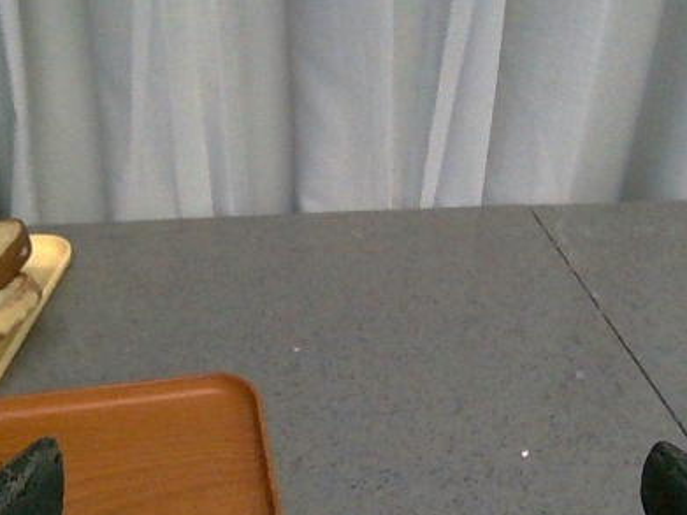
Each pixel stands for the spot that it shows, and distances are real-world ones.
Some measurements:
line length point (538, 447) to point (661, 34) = 17.6 inches
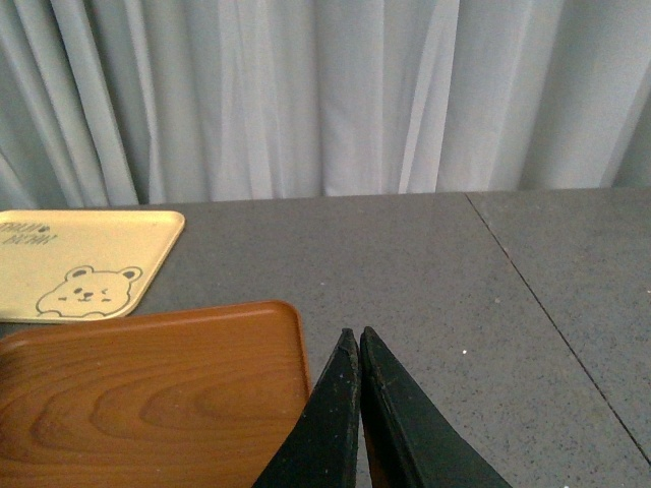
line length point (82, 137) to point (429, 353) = 22.0 inches
